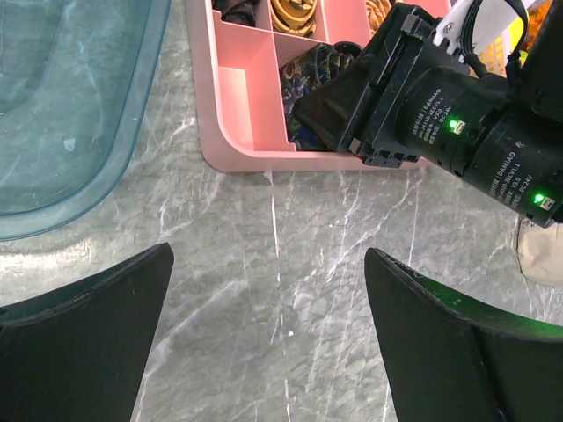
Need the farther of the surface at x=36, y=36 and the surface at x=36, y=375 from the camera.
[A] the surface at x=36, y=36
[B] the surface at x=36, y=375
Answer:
[A]
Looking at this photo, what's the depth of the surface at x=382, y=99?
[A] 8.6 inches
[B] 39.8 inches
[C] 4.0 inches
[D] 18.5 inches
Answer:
[A]
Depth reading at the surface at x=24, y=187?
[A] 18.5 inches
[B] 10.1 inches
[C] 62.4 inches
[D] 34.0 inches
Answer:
[B]
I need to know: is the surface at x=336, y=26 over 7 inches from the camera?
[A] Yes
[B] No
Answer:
[A]
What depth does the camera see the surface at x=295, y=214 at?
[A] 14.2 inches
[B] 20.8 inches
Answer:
[A]
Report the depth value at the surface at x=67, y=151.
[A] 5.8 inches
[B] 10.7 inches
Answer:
[B]
